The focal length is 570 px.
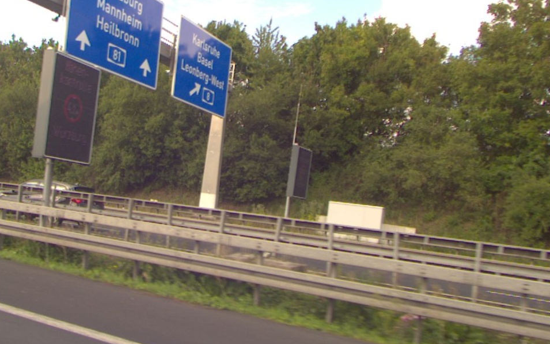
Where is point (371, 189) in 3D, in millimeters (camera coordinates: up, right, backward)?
(-931, 5026, -31812)

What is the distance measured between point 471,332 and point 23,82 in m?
44.7

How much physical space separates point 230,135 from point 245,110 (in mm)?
1630

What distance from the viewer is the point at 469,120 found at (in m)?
31.7

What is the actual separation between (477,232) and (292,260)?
1909cm

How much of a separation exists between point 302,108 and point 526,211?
510 inches

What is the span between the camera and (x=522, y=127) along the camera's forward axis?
29.9 meters

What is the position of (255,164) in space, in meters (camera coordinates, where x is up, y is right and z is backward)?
(0.40, -1.14, -32.67)

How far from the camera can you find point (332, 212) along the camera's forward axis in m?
28.2

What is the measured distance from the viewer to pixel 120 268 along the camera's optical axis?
11.1 m

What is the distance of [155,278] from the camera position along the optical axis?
1116 centimetres

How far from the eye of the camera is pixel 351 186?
1306 inches

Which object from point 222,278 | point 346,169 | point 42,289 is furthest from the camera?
point 346,169

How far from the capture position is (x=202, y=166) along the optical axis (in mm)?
33772

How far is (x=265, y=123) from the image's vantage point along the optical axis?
1299 inches

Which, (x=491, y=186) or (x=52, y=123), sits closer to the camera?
(x=52, y=123)

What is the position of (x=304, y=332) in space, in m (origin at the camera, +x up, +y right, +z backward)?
(-2.26, 0.43, -8.38)

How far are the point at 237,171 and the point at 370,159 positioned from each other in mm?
7388

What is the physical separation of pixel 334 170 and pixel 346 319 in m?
25.1

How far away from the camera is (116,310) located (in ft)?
25.0

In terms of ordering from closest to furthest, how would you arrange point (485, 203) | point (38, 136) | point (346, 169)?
point (38, 136) < point (485, 203) < point (346, 169)

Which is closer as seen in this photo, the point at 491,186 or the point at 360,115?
the point at 491,186

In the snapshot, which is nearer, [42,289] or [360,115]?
[42,289]
